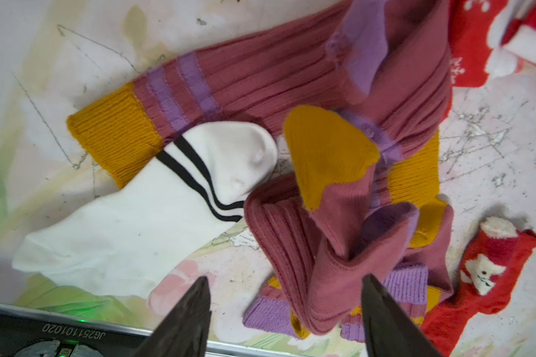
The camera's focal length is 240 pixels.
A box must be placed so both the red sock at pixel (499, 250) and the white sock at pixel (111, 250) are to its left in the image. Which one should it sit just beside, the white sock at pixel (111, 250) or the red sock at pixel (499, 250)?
the red sock
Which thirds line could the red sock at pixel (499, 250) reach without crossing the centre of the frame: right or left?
right
